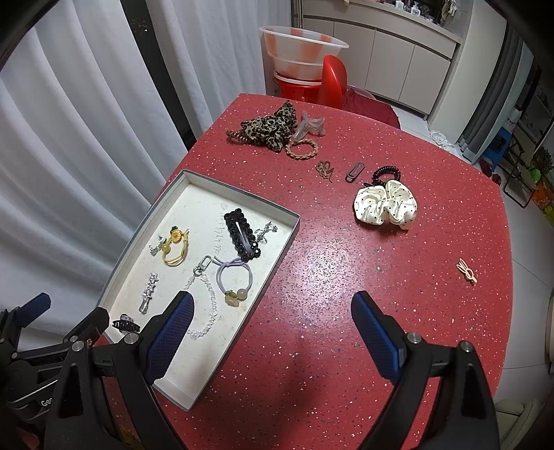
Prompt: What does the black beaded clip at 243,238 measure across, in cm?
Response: Roughly 3.0 cm

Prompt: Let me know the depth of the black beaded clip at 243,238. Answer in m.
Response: Roughly 0.286 m

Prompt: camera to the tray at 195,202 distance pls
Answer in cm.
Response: Roughly 32.5 cm

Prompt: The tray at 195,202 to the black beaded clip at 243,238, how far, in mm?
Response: Roughly 109 mm

